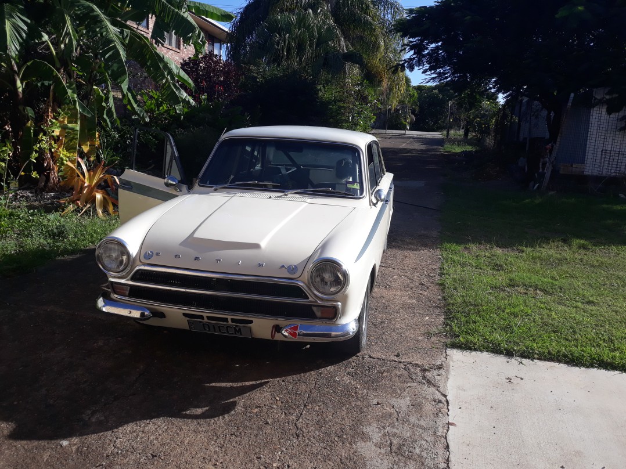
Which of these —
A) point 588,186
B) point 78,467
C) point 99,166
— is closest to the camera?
point 78,467

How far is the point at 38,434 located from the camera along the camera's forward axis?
3.20 m

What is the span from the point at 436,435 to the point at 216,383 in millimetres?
1532

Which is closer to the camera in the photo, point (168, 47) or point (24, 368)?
point (24, 368)

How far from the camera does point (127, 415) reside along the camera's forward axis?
340cm

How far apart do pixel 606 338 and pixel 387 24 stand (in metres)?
19.6

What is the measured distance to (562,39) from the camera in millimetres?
12102

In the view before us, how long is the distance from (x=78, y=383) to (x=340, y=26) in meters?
19.6

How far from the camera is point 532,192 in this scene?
477 inches

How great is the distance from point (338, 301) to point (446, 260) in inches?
145

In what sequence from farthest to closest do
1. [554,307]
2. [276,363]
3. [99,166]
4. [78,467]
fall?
[99,166]
[554,307]
[276,363]
[78,467]

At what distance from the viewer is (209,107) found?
12320mm

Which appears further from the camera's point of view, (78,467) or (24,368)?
(24,368)

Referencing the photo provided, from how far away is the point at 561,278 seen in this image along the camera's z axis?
243 inches

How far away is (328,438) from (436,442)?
646mm

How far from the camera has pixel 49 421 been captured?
10.9 ft

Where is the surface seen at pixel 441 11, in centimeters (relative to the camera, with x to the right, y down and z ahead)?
(354, -614, 1498)

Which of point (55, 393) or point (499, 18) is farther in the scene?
point (499, 18)

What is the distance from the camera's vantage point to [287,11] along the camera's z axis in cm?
1947

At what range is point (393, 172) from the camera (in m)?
15.7

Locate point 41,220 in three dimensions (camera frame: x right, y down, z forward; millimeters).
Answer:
(-3640, -183, 7289)

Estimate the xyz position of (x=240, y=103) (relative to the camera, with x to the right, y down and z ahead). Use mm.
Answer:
(-2114, -3845, 15891)

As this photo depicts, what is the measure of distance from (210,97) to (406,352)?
479 inches
